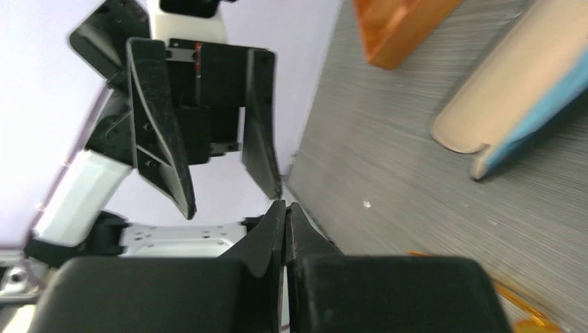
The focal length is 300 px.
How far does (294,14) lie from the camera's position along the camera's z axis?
2.312 ft

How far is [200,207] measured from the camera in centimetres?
83.6

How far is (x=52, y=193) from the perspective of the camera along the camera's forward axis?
0.39 meters

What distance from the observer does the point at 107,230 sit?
0.45 m

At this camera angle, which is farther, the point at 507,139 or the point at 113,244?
the point at 113,244

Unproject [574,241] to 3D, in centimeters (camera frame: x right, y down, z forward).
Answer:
(22.3, 5.6, 23.3)

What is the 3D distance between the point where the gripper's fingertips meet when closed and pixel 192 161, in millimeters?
129

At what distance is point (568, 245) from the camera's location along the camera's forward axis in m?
0.24

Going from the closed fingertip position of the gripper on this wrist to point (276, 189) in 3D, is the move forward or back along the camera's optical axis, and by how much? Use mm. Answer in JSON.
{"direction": "forward", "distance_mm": 65}

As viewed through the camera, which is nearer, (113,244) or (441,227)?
(441,227)

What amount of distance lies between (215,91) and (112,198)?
0.63 m

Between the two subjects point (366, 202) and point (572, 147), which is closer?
point (572, 147)

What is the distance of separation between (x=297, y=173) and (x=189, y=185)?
54.7 cm

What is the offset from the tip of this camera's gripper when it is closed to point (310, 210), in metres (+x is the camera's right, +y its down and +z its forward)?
(0.045, 0.068, 0.491)

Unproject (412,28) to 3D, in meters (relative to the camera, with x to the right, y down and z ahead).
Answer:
(0.165, -0.192, 0.404)

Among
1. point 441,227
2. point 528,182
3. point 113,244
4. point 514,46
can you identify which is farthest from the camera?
point 113,244

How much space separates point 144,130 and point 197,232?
318mm

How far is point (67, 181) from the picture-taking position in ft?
1.16

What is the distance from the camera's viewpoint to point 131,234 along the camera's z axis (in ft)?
1.53

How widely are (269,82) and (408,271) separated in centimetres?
22.4

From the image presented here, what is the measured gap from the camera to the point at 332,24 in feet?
2.21

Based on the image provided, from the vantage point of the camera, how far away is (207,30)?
226 mm

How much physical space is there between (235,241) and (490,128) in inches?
15.21

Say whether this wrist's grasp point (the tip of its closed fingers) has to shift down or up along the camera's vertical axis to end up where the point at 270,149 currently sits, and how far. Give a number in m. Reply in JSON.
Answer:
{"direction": "up", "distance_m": 0.033}

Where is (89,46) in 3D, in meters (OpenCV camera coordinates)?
(-0.176, -0.108, 0.261)

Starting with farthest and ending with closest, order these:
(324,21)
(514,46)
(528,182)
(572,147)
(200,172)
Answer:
(200,172) > (324,21) > (514,46) > (528,182) > (572,147)

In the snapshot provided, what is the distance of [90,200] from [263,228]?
1.188 feet
